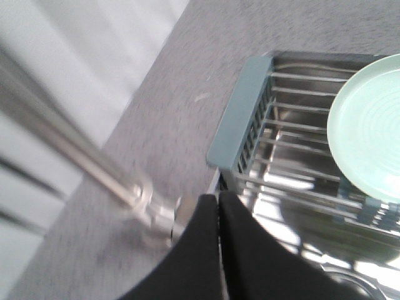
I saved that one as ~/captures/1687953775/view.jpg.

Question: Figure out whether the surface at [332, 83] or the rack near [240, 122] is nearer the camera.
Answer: The rack near [240, 122]

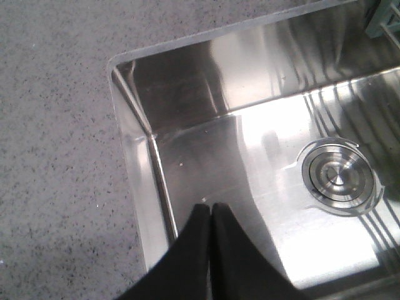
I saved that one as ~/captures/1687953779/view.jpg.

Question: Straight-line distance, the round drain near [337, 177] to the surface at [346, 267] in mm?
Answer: 133 mm

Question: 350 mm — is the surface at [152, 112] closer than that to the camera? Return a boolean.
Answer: False

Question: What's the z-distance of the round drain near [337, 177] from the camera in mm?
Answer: 495 mm

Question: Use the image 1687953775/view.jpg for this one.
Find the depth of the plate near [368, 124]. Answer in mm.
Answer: 388 mm

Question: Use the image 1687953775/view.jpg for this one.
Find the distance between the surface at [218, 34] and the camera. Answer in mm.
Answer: 530 mm

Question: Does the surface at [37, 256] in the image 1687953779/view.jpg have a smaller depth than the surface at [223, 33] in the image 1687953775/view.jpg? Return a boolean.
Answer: True

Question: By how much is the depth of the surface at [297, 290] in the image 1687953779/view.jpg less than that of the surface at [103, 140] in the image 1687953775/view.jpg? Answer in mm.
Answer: 415 mm

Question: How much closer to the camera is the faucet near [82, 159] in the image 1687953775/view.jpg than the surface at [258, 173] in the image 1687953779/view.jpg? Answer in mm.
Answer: 290 mm

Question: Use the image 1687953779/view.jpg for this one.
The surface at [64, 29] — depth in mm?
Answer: 396 mm

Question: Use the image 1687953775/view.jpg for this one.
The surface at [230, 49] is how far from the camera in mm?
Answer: 502 mm

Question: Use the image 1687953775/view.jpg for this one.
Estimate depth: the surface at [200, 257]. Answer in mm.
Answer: 73 mm

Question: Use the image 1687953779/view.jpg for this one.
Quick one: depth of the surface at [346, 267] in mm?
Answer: 442 mm

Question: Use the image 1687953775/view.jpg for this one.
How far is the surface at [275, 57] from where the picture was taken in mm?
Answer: 446 mm

